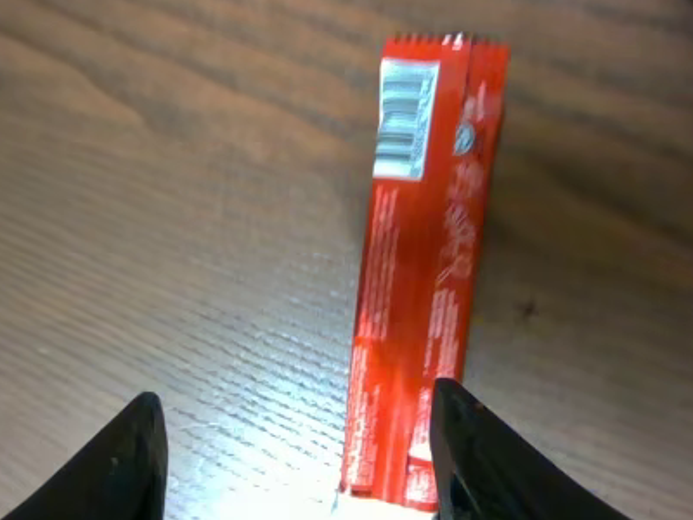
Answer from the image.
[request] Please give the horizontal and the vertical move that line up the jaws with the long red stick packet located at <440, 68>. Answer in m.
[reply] Right by 0.042 m, up by 0.048 m.
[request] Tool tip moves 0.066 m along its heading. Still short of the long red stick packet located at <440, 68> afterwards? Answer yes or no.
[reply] Yes.
